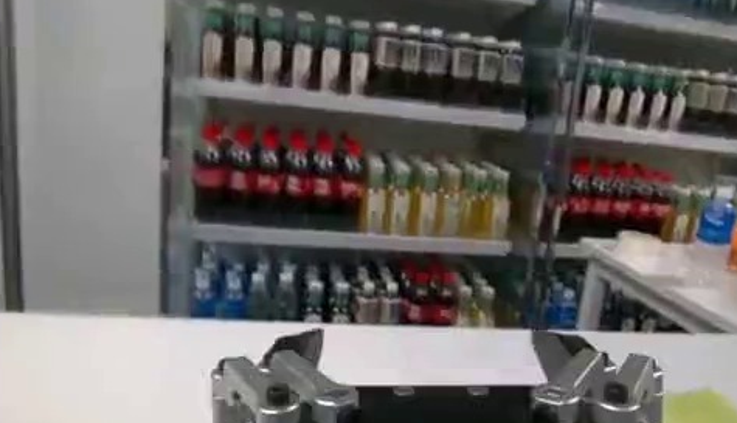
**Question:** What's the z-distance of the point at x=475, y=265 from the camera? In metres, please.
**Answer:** around 1.66 metres

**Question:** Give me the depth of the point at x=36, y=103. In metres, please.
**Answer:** around 1.79 metres

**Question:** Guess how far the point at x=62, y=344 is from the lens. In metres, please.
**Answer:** around 0.57 metres

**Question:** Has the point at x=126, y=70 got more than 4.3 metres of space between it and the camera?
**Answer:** nope

